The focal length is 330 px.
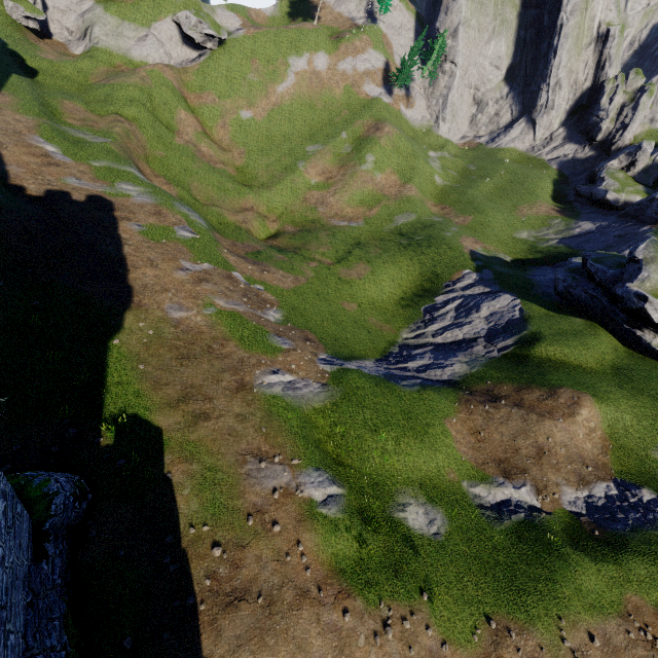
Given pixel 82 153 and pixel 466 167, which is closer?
pixel 82 153

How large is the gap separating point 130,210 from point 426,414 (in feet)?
90.2

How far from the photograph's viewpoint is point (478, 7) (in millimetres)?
60344

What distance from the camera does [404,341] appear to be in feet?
107

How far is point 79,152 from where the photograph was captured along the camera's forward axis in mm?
29578

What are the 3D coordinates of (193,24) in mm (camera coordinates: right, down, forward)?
(-19507, -43983, 47469)

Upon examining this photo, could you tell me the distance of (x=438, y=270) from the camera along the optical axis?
4016 centimetres

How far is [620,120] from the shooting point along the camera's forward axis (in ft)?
183

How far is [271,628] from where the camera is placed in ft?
35.7

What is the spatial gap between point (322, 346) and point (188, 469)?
14.0 meters

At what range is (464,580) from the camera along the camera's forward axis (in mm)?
14227

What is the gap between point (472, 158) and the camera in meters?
63.1

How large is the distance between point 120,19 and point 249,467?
64.3m

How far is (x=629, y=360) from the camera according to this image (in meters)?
26.3

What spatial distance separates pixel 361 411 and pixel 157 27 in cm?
6251

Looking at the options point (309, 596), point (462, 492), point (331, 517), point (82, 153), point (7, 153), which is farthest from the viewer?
point (82, 153)

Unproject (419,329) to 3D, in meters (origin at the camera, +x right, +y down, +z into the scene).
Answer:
(9.46, 0.05, 34.22)

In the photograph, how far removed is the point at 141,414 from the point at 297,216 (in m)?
37.8

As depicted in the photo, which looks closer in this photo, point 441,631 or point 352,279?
point 441,631

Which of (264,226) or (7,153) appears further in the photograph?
(264,226)

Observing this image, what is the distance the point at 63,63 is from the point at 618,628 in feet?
230

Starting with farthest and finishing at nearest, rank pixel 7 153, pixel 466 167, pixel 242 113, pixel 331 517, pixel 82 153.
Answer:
1. pixel 466 167
2. pixel 242 113
3. pixel 82 153
4. pixel 7 153
5. pixel 331 517

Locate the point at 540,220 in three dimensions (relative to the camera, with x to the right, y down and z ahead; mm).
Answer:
(32631, -16752, 50812)
